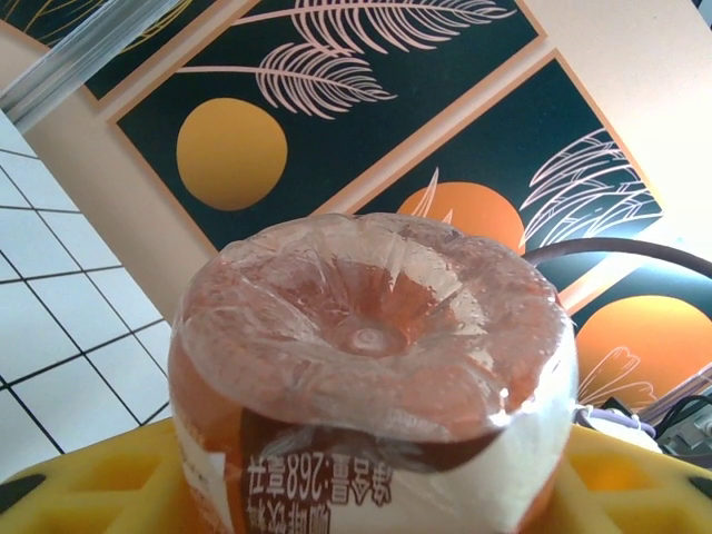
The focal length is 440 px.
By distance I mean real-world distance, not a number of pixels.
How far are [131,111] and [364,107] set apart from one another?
371 mm

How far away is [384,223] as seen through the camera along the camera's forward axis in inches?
3.75

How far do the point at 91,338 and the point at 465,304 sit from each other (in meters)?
0.528

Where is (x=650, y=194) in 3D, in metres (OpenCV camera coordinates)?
(0.470, -0.119, 0.691)

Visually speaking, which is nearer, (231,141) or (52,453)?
(52,453)

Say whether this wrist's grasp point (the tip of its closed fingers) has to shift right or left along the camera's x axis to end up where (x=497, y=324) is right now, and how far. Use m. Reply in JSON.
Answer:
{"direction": "right", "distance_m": 0.022}

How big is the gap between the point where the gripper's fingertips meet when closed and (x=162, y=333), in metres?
0.606

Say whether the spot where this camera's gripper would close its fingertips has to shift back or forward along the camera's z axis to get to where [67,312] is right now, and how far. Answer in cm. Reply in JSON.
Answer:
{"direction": "forward", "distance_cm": 39.3}

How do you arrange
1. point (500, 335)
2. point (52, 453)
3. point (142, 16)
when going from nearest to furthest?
1. point (500, 335)
2. point (52, 453)
3. point (142, 16)

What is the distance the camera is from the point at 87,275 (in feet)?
1.846

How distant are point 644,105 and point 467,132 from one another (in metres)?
0.276

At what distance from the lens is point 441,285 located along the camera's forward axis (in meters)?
0.082

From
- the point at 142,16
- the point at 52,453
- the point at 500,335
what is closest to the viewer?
the point at 500,335

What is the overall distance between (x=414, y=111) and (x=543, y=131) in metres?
0.205

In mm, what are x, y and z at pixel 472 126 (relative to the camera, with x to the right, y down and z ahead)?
(186, -225, 688)

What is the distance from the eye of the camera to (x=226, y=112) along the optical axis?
0.696 m

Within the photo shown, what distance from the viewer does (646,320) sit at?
0.714 metres

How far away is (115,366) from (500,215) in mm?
580

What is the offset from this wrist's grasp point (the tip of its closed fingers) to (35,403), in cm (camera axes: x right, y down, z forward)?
(-27.9, 8.2, 28.6)

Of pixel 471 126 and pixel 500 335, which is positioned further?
pixel 471 126

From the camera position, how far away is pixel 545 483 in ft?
0.202

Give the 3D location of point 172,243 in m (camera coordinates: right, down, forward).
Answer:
(-0.294, -0.043, 0.713)

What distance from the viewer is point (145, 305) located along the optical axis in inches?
25.11

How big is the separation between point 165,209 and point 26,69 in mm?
279

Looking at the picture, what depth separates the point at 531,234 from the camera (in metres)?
0.704

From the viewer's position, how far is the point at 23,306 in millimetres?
439

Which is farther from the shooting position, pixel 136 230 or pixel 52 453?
pixel 136 230
